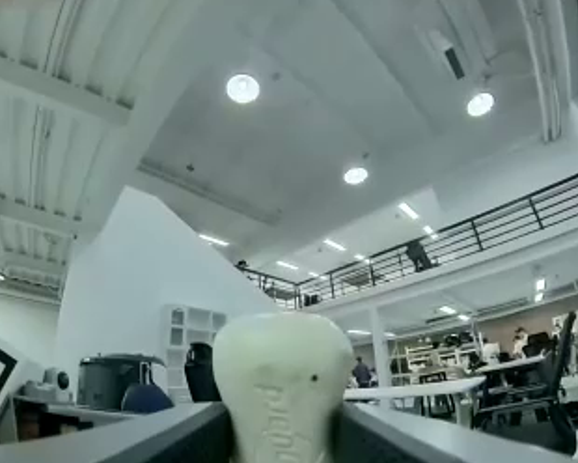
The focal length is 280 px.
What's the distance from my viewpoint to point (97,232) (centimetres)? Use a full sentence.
The camera sees point (97,232) at a depth of 271.5 centimetres.
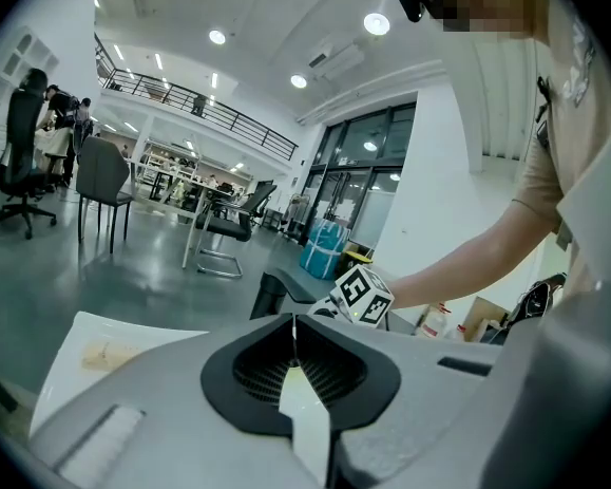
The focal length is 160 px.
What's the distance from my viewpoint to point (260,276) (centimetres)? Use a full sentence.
The camera sees point (260,276) at a depth of 178.8 centimetres.
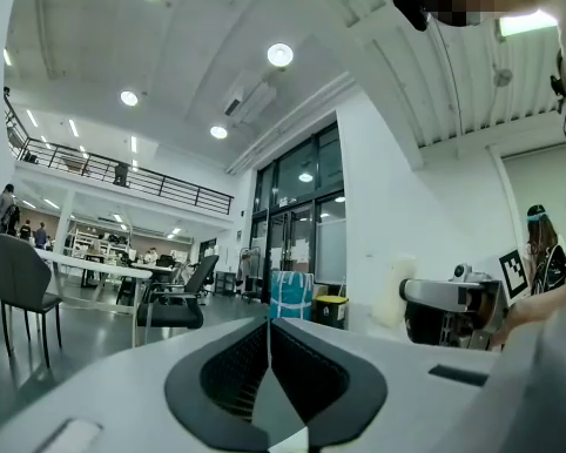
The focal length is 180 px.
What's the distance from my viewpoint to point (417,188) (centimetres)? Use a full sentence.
The camera sees point (417,188) at a depth of 220.0 centimetres.
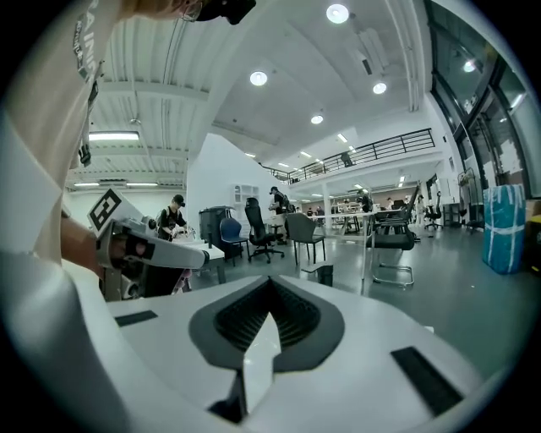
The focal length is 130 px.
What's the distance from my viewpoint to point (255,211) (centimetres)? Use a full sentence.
The camera sees point (255,211) at a depth of 217.2 centimetres.
